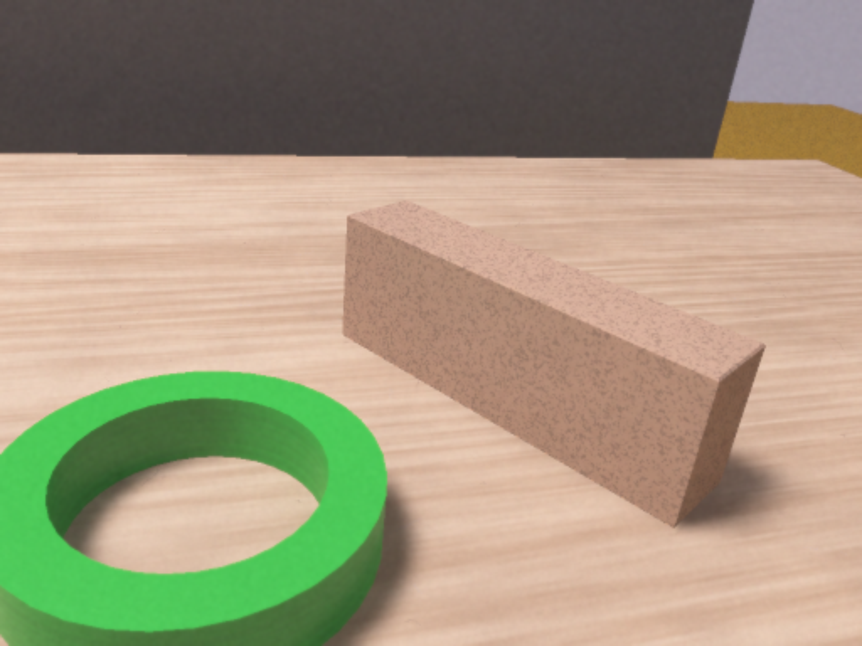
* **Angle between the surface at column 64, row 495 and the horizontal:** 90 degrees
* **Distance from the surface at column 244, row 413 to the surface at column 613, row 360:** 12 cm
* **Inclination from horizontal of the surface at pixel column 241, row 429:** 90 degrees
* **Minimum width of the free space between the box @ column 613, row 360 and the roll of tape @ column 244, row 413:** 6 cm
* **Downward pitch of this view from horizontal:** 28 degrees
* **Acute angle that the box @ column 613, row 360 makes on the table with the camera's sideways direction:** 43 degrees
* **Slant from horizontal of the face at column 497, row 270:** 1 degree
